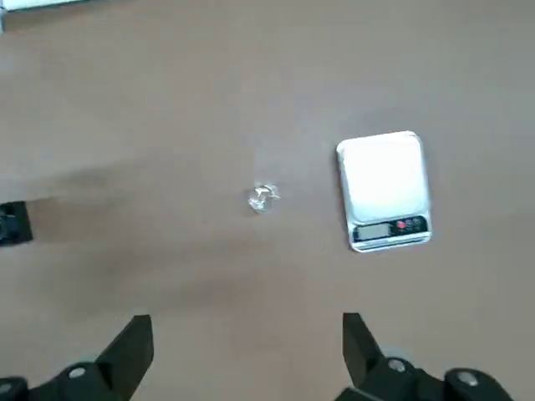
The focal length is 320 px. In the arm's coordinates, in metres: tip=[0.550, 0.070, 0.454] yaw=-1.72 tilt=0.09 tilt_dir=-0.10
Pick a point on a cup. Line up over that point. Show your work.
Cup: at (262, 198)
Spot straight below the gripper: (266, 226)
Offset right in the image ≈ -0.007 m
Offset up in the image ≈ 0.052 m
Image right, in the arm's axes = (cos(yaw), sin(yaw)) = (cos(-1.72), sin(-1.72)) = (-0.149, -0.989)
Image up, in the arm's axes = (-sin(yaw), cos(yaw)) = (0.989, -0.149)
Move = offset right * image right + offset up * image up = -0.007 * (-0.149, -0.989) + 0.052 * (0.989, -0.149) = (0.052, -0.001) m
Goal = tip + move = (0.550, 0.070) + (0.052, -0.001) = (0.602, 0.069) m
Distance to move = sqrt(0.052^2 + (-0.001)^2) = 0.052 m
Lined up already (within 0.02 m)? 0.052 >= 0.02, so no
